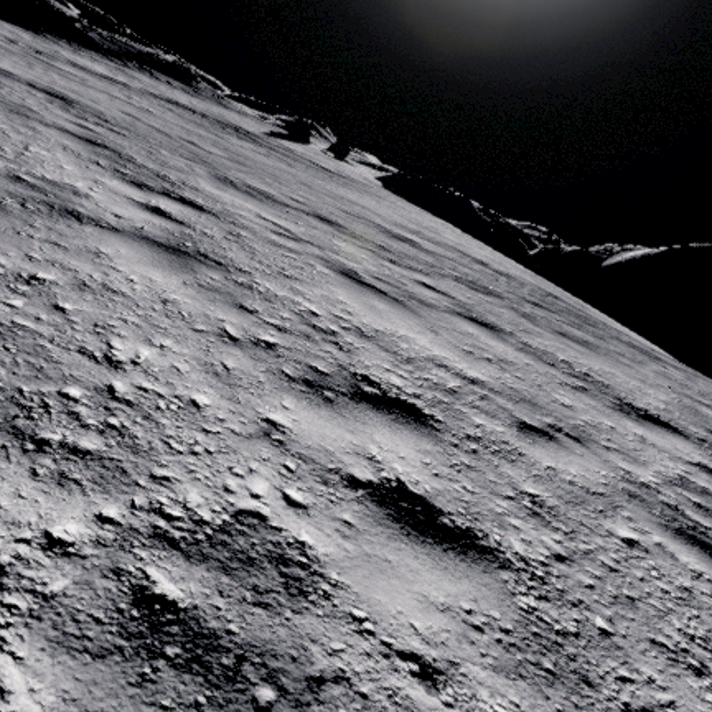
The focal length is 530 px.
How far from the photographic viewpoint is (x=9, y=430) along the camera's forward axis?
1636 millimetres

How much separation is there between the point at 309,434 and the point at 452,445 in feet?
3.28

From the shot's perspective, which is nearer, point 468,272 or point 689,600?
point 689,600

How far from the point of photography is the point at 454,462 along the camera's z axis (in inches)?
115

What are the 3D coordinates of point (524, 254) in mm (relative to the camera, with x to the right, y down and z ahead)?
(10351, -6328, 33659)

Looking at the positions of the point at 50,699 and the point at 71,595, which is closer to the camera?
the point at 50,699

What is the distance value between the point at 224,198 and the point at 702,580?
6.70 m

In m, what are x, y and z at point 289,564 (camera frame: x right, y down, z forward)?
(-0.22, 0.67, 1.69)

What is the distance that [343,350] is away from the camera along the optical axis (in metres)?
3.76

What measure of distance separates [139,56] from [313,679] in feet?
140

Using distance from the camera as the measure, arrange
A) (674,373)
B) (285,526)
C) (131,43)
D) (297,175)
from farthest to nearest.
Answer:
1. (131,43)
2. (297,175)
3. (674,373)
4. (285,526)

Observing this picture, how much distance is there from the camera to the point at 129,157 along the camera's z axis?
7.10 m

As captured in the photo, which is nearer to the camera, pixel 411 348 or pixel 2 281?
pixel 2 281

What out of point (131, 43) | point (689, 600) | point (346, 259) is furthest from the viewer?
point (131, 43)

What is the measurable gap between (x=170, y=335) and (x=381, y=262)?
5568mm

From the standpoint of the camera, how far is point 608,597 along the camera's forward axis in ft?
7.84

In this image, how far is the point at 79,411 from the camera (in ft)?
6.18

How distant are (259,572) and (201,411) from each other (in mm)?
859

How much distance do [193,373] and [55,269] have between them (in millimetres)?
1138

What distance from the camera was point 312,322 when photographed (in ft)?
13.2

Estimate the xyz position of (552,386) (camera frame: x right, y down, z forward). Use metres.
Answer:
(1.96, 0.30, 5.51)

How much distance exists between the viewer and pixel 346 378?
10.9ft

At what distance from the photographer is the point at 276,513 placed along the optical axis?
6.17 feet
